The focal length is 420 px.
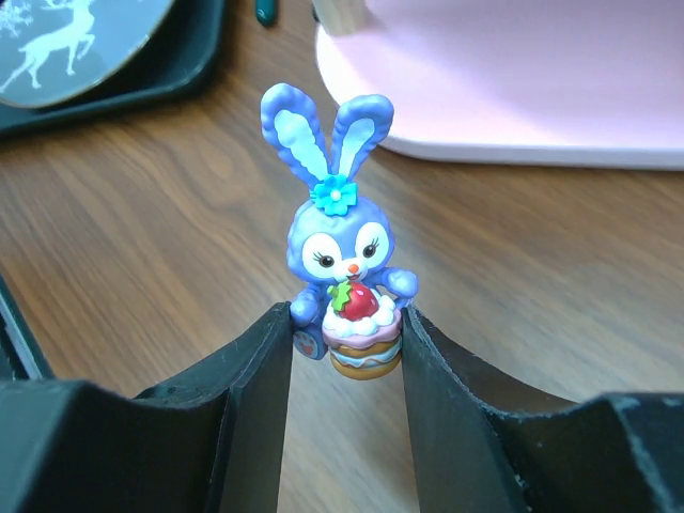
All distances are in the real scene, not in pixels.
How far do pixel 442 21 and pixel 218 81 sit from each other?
6.73 inches

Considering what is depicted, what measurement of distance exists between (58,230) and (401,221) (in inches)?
10.17

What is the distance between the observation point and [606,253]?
0.659ft

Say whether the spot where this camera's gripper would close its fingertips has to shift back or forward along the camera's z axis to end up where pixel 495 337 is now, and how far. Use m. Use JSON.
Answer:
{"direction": "forward", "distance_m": 0.053}

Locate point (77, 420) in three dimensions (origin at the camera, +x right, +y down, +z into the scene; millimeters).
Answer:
(-22, 13, 34)

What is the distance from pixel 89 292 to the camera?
283 millimetres

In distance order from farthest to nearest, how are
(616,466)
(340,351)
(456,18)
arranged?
(456,18)
(340,351)
(616,466)

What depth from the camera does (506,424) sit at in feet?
0.107

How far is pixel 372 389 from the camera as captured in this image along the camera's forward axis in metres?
0.077

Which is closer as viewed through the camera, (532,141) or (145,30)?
(532,141)

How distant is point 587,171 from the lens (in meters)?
0.216

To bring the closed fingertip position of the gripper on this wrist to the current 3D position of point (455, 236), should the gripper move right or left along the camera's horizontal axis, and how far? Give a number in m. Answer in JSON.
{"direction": "right", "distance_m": 0.058}

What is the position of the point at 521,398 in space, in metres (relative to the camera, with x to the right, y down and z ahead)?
(0.029, 0.023, 0.072)

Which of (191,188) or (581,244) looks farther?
(191,188)

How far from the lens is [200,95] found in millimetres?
316

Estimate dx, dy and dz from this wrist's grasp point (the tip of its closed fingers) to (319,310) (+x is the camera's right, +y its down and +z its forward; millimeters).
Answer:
(-9, -2, -9)

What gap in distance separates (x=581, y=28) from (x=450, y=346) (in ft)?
0.655

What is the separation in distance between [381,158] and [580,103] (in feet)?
0.353

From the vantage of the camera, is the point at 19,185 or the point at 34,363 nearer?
the point at 34,363

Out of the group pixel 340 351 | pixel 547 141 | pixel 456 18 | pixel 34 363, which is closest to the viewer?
pixel 340 351

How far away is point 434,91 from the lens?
0.225 metres

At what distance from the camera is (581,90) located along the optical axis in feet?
0.661

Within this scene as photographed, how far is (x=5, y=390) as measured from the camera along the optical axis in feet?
0.119

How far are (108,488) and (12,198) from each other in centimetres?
40.8

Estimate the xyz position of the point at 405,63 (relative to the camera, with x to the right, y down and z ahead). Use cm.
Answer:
(3.1, -11.3, 23.6)

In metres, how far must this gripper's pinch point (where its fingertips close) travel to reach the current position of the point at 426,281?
0.083
